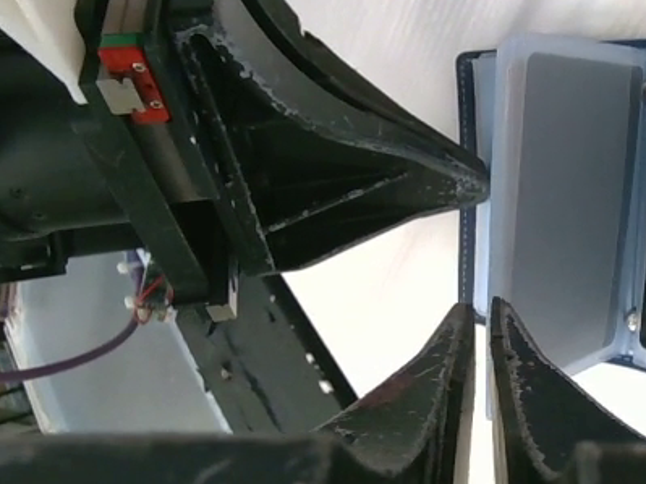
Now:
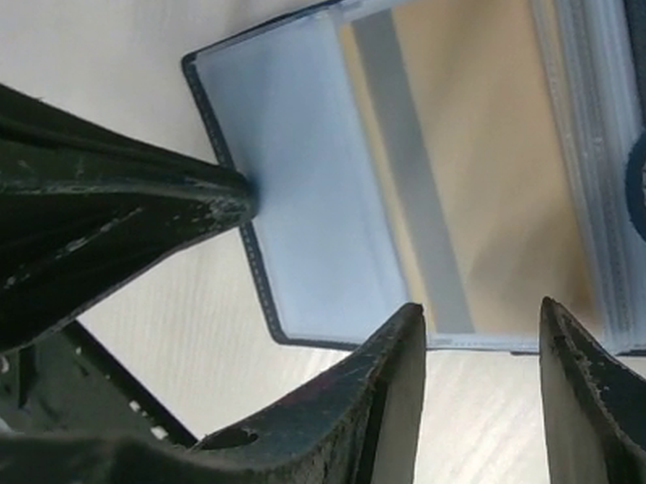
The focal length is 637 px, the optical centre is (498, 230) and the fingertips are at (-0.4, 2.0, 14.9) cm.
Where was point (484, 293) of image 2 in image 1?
out of view
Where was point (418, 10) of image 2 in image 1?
out of view
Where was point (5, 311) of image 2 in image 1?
[287, 238]
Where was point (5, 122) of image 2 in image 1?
[337, 83]
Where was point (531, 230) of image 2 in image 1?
out of view
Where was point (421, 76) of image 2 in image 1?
out of view
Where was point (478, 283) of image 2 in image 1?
out of view
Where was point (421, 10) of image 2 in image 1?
out of view
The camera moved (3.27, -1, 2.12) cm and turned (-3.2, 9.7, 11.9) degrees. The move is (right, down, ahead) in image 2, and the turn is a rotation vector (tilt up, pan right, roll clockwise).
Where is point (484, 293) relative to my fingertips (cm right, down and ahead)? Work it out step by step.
In image 1: out of view, so can't triangulate
Depth ≈ 16.7 cm
Right of the camera = (x − centre x) × depth / focal length = (484 − 498) × 16.7 / 637 = -0.4 cm
Down from the camera = (y − centre y) × depth / focal length = (293 − 230) × 16.7 / 637 = 1.7 cm
Offset = (right, down, depth) − fingertips = (-0.4, 1.7, 16.7) − (-0.4, 2.0, 14.9) = (0.0, -0.3, 1.8) cm
Would the fingertips close on that exact spot? maybe
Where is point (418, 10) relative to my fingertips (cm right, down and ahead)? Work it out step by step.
In image 1: out of view, so can't triangulate
Depth ≈ 15.2 cm
Right of the camera = (x − centre x) × depth / focal length = (418 − 498) × 15.2 / 637 = -1.9 cm
Down from the camera = (y − centre y) × depth / focal length = (10 − 230) × 15.2 / 637 = -5.2 cm
Offset = (right, down, depth) − fingertips = (-1.9, -5.2, 15.2) − (-0.4, 2.0, 14.9) = (-1.5, -7.2, 0.3) cm
Would the fingertips close on that exact spot? no
